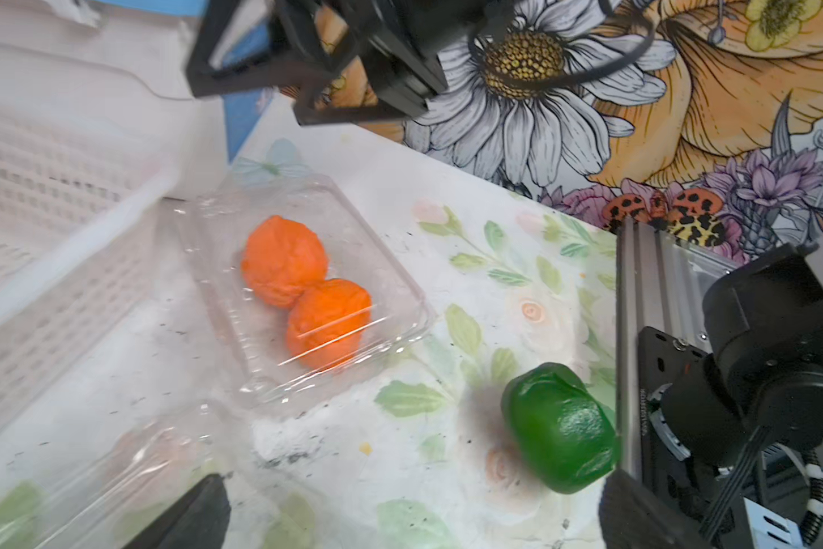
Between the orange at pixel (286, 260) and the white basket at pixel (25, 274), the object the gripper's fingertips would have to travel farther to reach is the orange.
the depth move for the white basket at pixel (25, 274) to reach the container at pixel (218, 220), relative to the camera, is farther
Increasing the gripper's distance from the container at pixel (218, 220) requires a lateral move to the right.
